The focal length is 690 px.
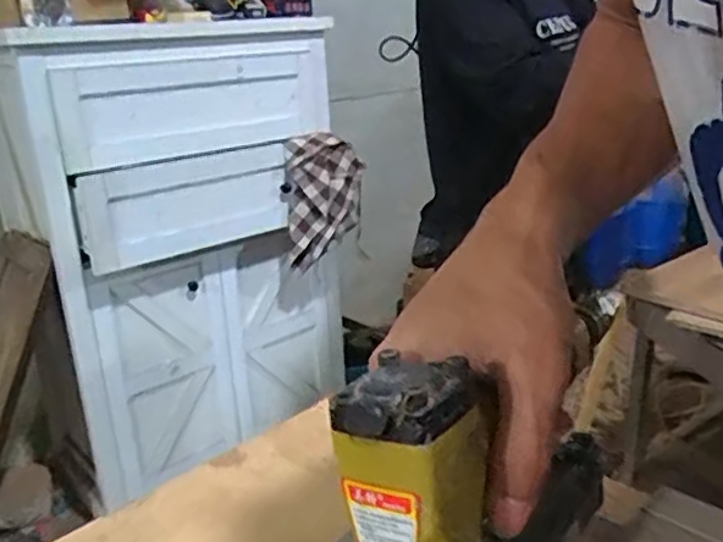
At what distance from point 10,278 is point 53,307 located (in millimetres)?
109

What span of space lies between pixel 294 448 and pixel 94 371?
1210mm

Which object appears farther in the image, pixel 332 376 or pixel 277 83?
pixel 332 376

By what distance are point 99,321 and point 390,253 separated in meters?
1.26

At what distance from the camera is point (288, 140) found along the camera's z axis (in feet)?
5.62

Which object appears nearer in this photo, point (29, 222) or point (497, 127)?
point (497, 127)

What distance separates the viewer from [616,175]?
0.35 m

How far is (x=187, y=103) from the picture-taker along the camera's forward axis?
1561 millimetres

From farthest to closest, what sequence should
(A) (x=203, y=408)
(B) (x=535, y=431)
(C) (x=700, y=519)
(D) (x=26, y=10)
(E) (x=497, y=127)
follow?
(A) (x=203, y=408) > (D) (x=26, y=10) > (E) (x=497, y=127) > (C) (x=700, y=519) > (B) (x=535, y=431)

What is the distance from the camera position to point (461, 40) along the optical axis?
1.12 metres

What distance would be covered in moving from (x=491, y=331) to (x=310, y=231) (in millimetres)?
1507

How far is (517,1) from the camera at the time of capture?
1.11 m

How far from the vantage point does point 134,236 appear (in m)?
1.51

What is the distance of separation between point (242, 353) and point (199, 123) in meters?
0.61

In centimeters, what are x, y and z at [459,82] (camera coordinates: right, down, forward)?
(16.1, -31.0, 113.8)

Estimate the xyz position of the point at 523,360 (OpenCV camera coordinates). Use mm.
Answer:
(59, 33, 251)

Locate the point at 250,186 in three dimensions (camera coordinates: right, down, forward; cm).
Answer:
(-26.3, -20.2, 165.2)

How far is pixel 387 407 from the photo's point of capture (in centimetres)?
21.6

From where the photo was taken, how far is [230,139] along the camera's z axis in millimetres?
1620

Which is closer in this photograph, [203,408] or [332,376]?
[203,408]

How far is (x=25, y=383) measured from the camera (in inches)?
58.47

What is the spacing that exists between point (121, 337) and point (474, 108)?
96.0 cm

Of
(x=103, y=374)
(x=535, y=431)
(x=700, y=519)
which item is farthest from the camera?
(x=103, y=374)
